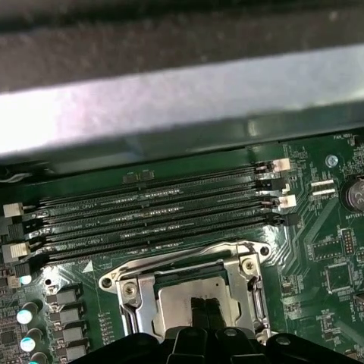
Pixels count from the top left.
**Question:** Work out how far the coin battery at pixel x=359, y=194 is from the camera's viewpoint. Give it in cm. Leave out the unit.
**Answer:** 18.0

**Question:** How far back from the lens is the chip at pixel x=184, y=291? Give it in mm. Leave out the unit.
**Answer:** 167

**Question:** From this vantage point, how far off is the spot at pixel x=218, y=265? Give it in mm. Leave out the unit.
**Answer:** 172

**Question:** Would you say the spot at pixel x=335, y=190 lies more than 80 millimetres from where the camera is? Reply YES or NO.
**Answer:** YES.

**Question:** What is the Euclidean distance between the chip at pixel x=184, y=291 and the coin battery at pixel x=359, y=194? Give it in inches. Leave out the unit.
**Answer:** 4.8

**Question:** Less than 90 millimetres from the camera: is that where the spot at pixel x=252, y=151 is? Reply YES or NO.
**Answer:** NO.

